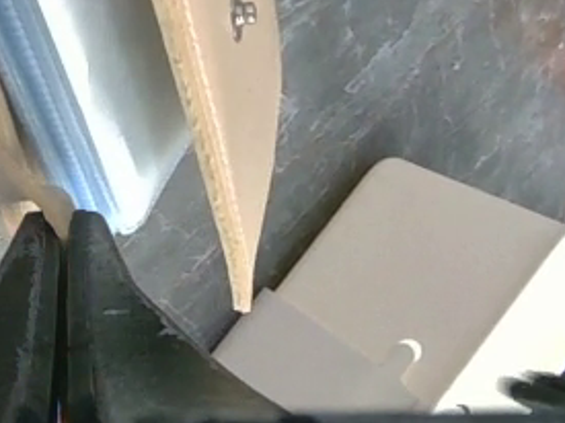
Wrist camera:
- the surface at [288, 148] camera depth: 257mm
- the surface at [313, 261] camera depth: 284mm
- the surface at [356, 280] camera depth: 277mm
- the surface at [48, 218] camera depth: 130mm
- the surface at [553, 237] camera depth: 262mm
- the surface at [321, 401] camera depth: 265mm
